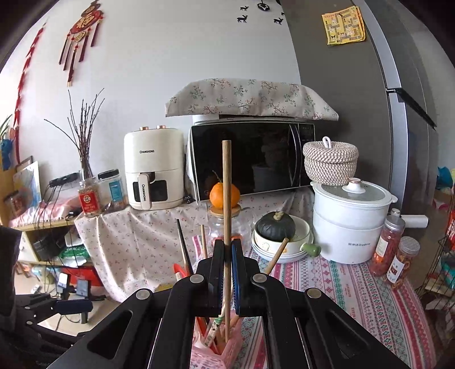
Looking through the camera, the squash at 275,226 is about 0.412 m away.
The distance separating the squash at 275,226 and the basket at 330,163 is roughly 0.213 m.
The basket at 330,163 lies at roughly 0.380 m from the camera.
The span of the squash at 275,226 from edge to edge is 0.102 m.
